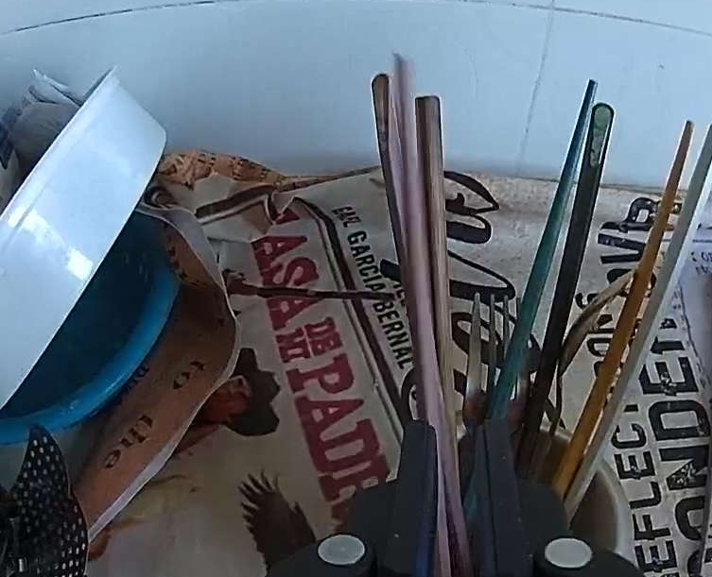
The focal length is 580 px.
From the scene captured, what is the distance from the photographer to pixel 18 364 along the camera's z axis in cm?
21.1

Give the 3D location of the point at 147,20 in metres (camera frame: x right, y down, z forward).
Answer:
(-0.128, -0.155, 0.302)

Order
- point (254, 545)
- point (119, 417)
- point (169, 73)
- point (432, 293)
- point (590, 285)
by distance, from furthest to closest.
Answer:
point (590, 285), point (169, 73), point (119, 417), point (254, 545), point (432, 293)

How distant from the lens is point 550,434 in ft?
0.673

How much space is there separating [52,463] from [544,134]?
343 mm

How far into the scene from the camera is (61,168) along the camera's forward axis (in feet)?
0.670

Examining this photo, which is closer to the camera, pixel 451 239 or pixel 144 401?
pixel 144 401

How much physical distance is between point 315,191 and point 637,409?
236mm

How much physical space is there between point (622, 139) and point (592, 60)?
0.067 meters

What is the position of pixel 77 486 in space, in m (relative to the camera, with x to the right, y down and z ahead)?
(-0.149, 0.100, 0.266)

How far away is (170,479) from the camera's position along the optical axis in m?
0.296

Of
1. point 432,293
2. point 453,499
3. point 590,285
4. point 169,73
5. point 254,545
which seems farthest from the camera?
point 590,285

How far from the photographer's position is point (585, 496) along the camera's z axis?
0.198 metres

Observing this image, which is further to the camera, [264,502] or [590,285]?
[590,285]

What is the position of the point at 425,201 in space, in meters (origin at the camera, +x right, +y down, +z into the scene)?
(0.018, -0.023, 0.151)

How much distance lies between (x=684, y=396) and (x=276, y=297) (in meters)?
0.268

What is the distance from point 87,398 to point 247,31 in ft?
0.708

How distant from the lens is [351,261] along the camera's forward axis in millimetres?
394

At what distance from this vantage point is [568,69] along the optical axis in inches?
12.59

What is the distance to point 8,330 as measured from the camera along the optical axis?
0.200 metres

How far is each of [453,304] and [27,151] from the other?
0.276 m

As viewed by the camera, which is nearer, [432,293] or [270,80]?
[432,293]

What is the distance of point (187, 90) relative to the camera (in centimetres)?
33.8
